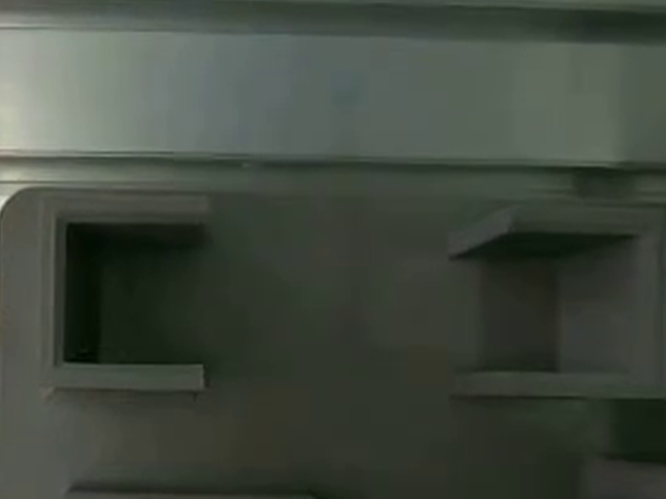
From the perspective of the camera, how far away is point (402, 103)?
250mm

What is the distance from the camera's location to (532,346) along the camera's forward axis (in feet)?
0.79

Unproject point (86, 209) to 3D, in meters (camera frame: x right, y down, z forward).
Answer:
(-0.049, -0.008, 0.190)

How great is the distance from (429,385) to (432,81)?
0.07 metres

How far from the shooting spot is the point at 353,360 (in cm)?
23.2

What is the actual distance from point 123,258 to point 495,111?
0.10 meters

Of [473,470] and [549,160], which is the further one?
[549,160]

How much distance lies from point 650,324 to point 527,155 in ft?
0.21

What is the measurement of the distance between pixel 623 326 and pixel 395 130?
7.3 cm

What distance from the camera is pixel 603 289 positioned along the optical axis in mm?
223

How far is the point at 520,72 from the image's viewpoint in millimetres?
256

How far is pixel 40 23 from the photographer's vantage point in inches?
9.28

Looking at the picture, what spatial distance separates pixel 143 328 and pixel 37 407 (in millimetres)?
31

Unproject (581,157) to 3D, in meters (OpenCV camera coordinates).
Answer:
(0.060, -0.022, 0.257)

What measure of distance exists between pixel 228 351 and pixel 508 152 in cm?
8.6

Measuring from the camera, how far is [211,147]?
0.786ft

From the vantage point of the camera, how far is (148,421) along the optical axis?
22.1cm

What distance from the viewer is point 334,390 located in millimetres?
231

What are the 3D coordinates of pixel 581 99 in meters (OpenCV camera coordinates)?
(0.060, -0.036, 0.259)

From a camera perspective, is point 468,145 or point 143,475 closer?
point 143,475
